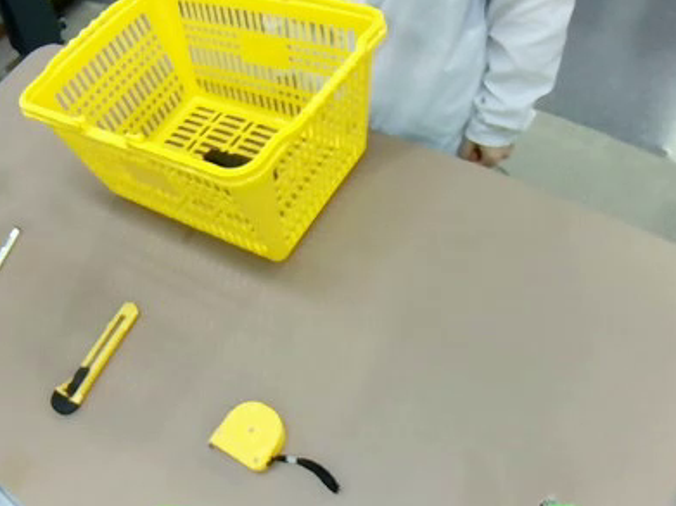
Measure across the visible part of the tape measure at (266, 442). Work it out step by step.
Actual size ≈ 12.1 cm
Endpoints: (225, 417), (335, 484)
Size in pixels = √((335 − 225)² + (484 − 417)²) = 129 px
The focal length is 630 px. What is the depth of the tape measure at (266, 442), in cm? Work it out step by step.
Distance from the camera = focal length × actual size / size in pixels = 630 × 12.1 / 129 = 59.1 cm
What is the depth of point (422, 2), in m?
0.649
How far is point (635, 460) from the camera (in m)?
0.534
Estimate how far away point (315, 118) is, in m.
0.554
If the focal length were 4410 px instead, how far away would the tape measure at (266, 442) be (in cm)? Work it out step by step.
Distance from the camera = focal length × actual size / size in pixels = 4410 × 12.1 / 129 = 413.7 cm
